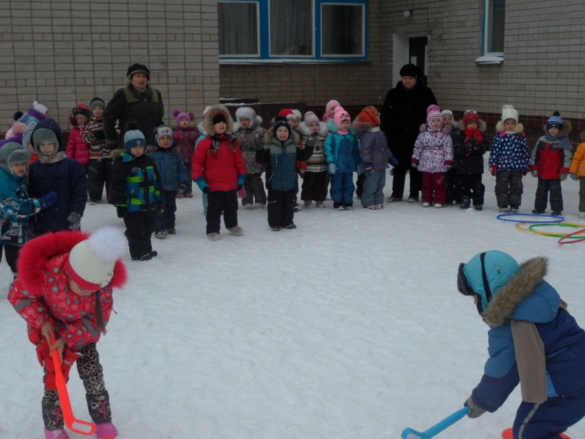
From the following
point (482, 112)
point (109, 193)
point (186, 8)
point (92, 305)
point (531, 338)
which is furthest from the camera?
point (482, 112)

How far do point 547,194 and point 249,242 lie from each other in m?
4.21

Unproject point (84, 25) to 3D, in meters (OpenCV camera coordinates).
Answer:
(-2.81, -2.63, 12.14)

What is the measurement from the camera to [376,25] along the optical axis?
18.4m

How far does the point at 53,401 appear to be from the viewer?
4.27 m

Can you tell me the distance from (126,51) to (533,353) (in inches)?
396

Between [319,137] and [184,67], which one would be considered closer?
[319,137]

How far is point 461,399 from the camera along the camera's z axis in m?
4.67

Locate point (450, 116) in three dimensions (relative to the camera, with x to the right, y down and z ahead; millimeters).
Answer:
(1997, -1305, 10765)

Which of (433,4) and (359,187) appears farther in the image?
(433,4)

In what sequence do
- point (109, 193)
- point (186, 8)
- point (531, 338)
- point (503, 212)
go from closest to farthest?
point (531, 338), point (109, 193), point (503, 212), point (186, 8)

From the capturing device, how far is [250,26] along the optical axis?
1766 cm

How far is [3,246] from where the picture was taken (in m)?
6.94

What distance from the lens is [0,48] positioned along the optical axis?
11829 millimetres

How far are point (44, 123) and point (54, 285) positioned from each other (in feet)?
14.8

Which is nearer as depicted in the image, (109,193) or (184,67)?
(109,193)

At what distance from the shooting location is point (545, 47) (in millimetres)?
13840

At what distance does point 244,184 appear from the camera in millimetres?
10555

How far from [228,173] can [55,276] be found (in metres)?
5.09

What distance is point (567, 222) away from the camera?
374 inches

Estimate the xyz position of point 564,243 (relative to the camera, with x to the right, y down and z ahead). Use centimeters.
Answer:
(272, 24, 837)

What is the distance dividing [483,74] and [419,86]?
14.9 ft

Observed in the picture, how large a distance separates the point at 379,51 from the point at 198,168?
10.4 metres
